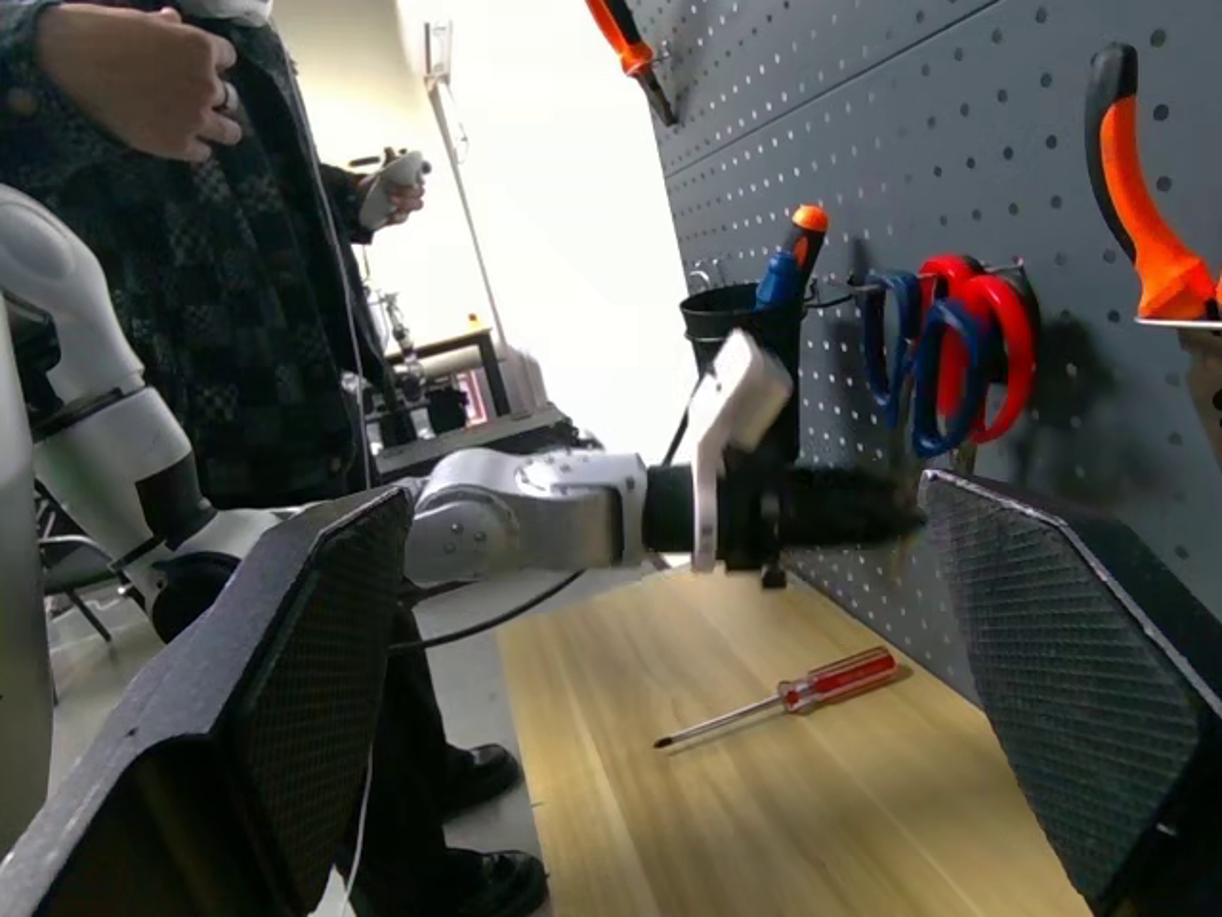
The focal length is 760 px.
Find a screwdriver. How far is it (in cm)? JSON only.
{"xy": [829, 682], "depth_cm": 52.6}
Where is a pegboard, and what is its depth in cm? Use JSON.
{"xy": [919, 115], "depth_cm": 36.5}
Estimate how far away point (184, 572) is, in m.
0.399
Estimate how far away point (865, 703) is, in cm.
50.8
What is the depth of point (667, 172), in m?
0.724
